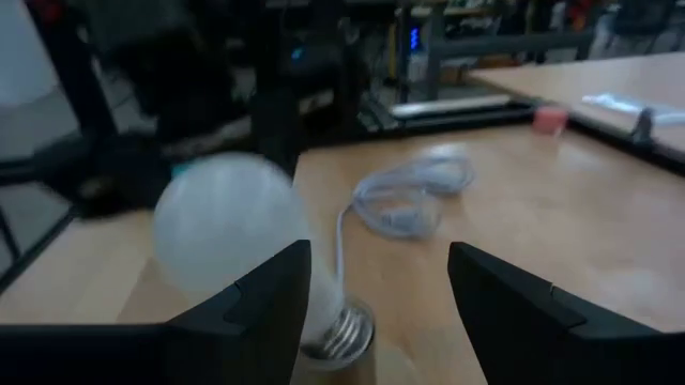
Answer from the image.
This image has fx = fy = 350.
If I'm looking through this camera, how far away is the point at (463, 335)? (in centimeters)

24.1 cm

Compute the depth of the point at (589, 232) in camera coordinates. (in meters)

0.328 m

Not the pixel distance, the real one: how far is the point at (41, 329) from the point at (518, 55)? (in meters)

2.564 m

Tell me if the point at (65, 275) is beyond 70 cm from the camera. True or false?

false

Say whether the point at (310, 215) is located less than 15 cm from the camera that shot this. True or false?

false

